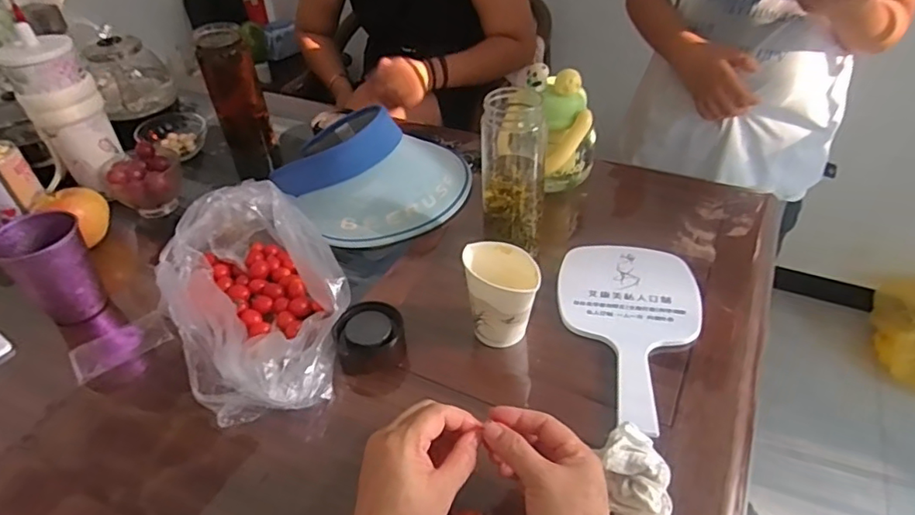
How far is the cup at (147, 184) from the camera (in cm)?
77.4
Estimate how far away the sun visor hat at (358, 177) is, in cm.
75.6
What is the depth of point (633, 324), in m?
0.563
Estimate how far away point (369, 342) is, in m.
0.534
